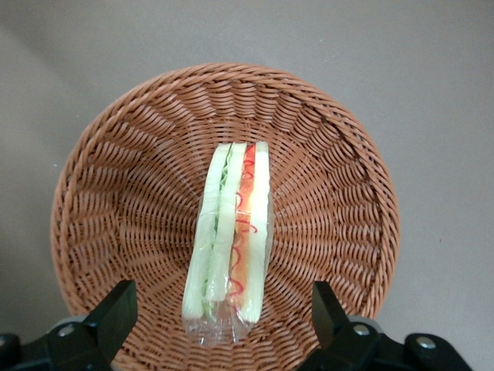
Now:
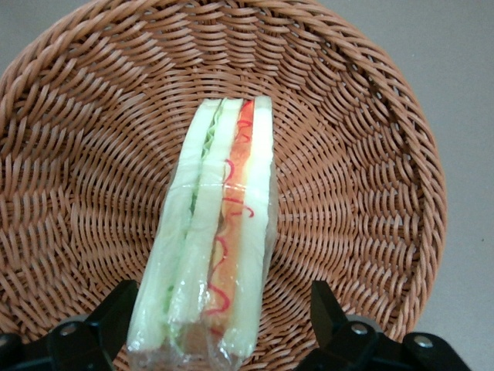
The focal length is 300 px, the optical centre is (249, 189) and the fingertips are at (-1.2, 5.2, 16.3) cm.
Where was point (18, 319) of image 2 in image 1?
[90, 309]
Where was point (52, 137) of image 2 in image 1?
[108, 175]
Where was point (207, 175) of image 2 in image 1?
[224, 205]
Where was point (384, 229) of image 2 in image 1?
[357, 235]
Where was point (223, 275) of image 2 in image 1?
[238, 271]
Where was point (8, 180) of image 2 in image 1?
[80, 209]
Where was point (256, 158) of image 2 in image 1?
[258, 191]
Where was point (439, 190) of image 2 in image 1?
[393, 207]
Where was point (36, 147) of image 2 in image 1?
[98, 184]
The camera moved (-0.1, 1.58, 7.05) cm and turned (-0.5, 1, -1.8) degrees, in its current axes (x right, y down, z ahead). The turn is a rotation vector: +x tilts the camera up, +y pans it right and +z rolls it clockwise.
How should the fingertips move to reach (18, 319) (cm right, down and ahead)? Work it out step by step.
Match in image 1: (90, 309)
Lens distortion: small
With the camera's turn undone = (90, 309) rotated by (0.5, -1, 1.8) degrees = (80, 302)
Parallax in x = 80 − 18 = 62 px
Pixels from centre = 80 − 249 = -169 px
Depth = (focal length × move right − pixels from centre × move ahead) ÷ parallax = (300 × (-0.1) − (-169) × 7.05) ÷ 62 = (-30 − (-1191.45)) ÷ 62 = 1161.45 ÷ 62 = 18.7 cm
Right of the camera = (x − centre x) × depth ÷ focal length = (18 − 249) × 18.7 ÷ 300 = -14.4 cm
Down from the camera = (y − centre y) × depth ÷ focal length = (319 − 189) × 18.7 ÷ 300 = 8.1 cm
From the fingertips = (right, down, depth) − fingertips = (-14.4, 8.1, 18.7) − (-1.2, 5.2, 16.3) = (-13.2, 2.9, 2.4) cm
If I closed now, would that point be between the fingertips? no
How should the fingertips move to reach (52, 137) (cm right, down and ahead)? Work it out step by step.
Match in image 1: (108, 175)
Lens distortion: small
With the camera's turn undone = (108, 175) rotated by (0.5, -1, 1.8) degrees = (102, 168)
Parallax in x = 102 − 52 = 50 px
Pixels from centre = 102 − 249 = -147 px
Depth = (focal length × move right − pixels from centre × move ahead) ÷ parallax = (300 × (-0.1) − (-147) × 7.05) ÷ 50 = (-30 − (-1036.35)) ÷ 50 = 1006.35 ÷ 50 = 20.1 cm
Right of the camera = (x − centre x) × depth ÷ focal length = (52 − 249) × 20.1 ÷ 300 = -13.2 cm
Down from the camera = (y − centre y) × depth ÷ focal length = (137 − 189) × 20.1 ÷ 300 = -3.5 cm
From the fingertips = (right, down, depth) − fingertips = (-13.2, -3.5, 20.1) − (-1.2, 5.2, 16.3) = (-12.0, -8.7, 3.8) cm
If I closed now, would that point be between the fingertips? no
